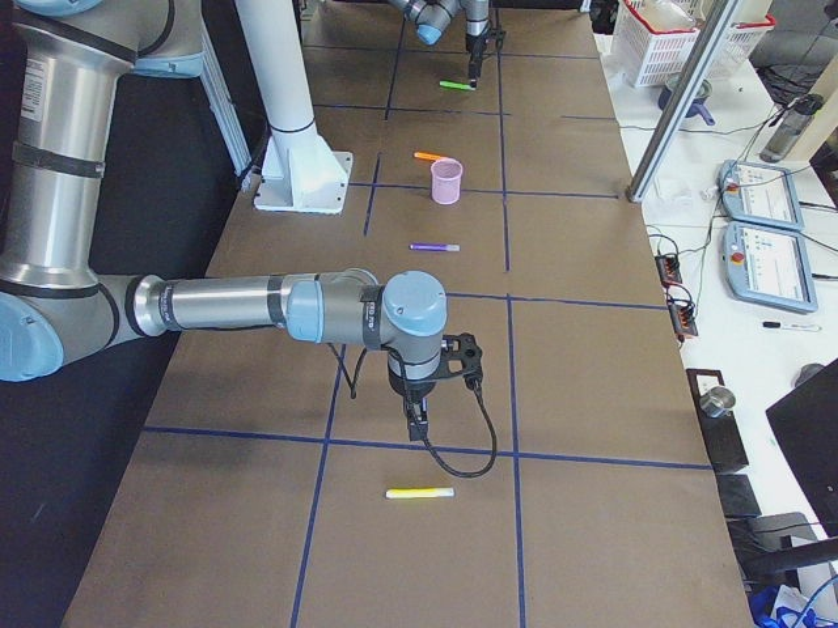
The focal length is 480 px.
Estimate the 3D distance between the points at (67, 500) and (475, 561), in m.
0.814
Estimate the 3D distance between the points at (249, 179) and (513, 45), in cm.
124.2
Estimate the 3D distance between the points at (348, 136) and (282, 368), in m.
0.873
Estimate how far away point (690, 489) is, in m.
0.965
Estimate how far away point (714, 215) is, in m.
1.564
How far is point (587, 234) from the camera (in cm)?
136.6
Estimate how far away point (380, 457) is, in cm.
100.3
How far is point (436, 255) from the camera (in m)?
1.318
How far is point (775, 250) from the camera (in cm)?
144.3
